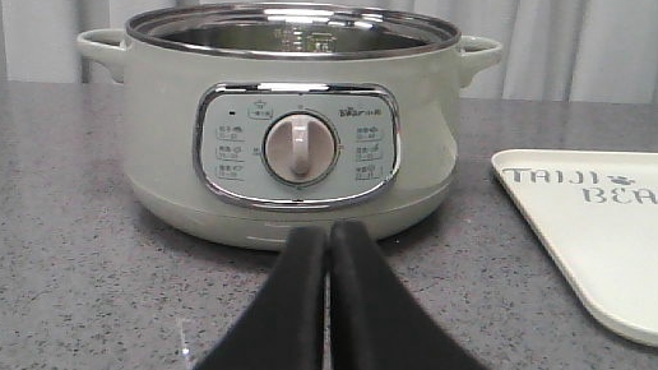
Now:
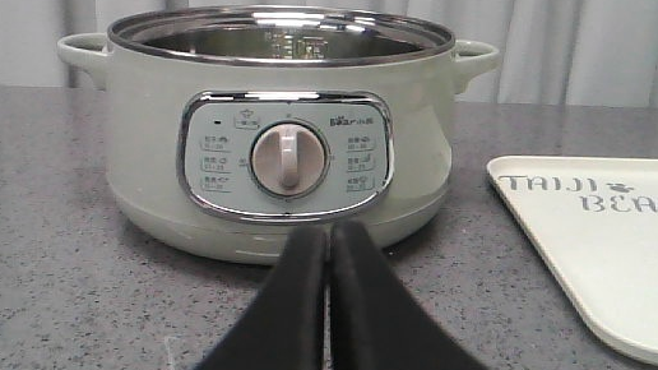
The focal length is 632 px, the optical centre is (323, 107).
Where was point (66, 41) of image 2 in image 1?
[85, 36]
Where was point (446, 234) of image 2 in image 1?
[451, 223]
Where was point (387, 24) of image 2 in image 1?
[394, 21]
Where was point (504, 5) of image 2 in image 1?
[509, 3]
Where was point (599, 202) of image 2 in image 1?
[601, 194]
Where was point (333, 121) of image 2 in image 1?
[342, 112]
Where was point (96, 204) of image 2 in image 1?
[112, 194]
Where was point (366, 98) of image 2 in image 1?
[374, 90]
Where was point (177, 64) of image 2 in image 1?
[193, 57]
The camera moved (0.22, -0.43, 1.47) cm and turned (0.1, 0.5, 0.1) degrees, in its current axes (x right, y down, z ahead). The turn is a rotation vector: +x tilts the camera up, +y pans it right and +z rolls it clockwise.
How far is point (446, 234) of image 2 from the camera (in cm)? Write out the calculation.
Same point in image 1: (451, 223)
Lens distortion: small
Without the rotation = (451, 223) rotated by (-0.1, -0.5, -0.1) degrees = (446, 224)
Parallax in y = 224 − 234 = -10 px
Pixels from centre = 224 − 107 = 117 px
Depth = (focal length × move down − pixels from centre × move ahead) / parallax = (632 × (-0.43) − 117 × 1.47) / (-10) = (-271.76 − 171.99) / (-10) = -443.75 / (-10) = 44.4 cm
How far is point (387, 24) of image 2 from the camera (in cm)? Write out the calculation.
Same point in image 1: (394, 21)
Lens distortion: small
Without the rotation = (394, 21) rotated by (-0.1, -0.5, -0.1) degrees = (388, 22)
Parallax in y = 22 − 24 = -2 px, too small to triangulate
Depth ≈ 52.5 cm
